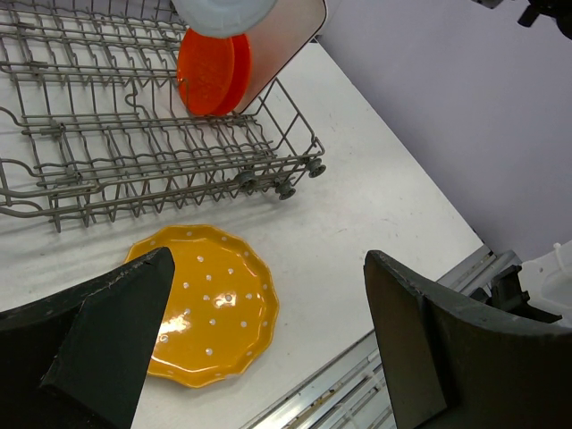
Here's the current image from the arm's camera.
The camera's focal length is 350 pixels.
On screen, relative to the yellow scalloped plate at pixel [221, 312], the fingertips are higher.
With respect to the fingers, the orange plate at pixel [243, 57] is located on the left.
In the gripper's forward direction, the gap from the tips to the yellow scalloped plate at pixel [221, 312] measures 9.8 cm.
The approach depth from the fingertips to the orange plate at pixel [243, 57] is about 42.9 cm.
